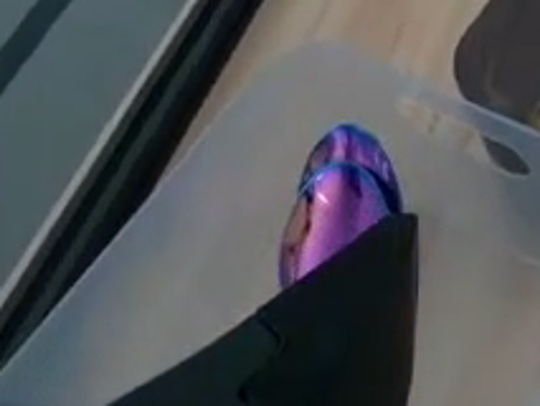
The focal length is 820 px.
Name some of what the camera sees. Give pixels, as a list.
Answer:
- clear tub (505, 265)

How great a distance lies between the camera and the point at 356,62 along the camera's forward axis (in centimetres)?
38.5

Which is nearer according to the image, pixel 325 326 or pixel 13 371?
pixel 325 326

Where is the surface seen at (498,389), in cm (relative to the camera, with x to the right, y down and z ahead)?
(8.2, 6.8, 29.4)

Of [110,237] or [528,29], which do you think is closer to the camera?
[528,29]

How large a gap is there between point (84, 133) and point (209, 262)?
4.409ft

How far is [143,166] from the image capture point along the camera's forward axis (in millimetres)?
387

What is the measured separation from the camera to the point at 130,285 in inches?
14.31

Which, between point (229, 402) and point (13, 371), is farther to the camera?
point (13, 371)

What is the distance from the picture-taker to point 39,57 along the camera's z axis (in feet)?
5.930

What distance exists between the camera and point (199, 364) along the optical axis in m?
0.072

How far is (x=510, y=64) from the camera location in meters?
0.310

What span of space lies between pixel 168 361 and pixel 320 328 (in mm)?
273

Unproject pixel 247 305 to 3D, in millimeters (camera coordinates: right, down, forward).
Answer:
(-7, 40, 343)

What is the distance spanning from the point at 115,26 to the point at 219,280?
1.520m

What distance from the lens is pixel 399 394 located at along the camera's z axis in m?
0.093

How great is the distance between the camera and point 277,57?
1.344 ft

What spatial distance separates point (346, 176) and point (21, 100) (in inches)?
60.55
